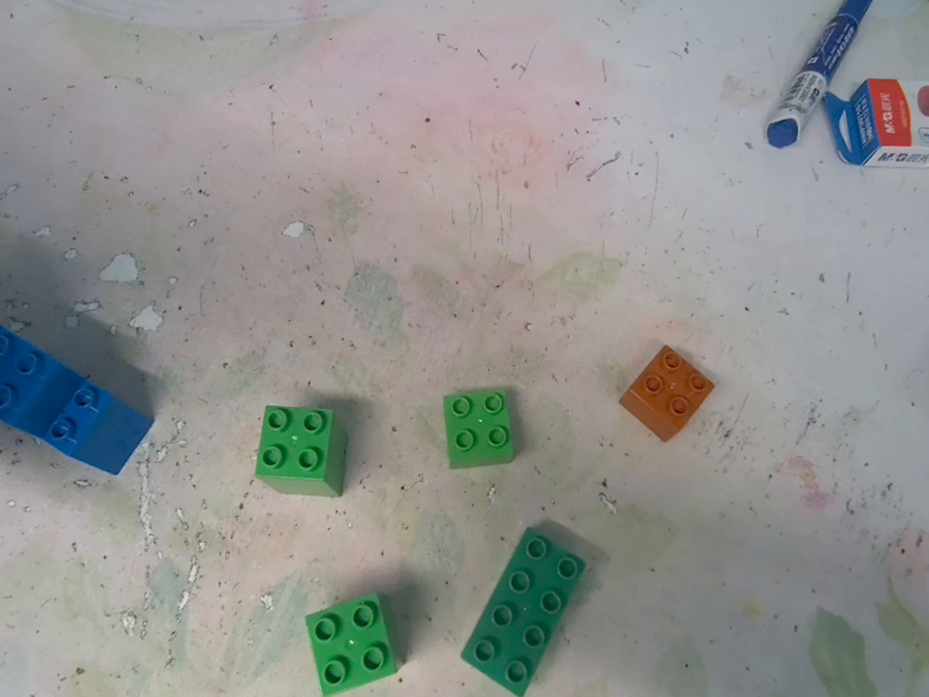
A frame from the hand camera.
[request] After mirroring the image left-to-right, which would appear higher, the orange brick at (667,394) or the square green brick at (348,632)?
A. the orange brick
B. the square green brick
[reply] A.
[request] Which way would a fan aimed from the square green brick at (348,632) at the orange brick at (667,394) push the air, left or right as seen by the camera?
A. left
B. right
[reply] B.
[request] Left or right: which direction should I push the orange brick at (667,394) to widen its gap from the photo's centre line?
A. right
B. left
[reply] A.
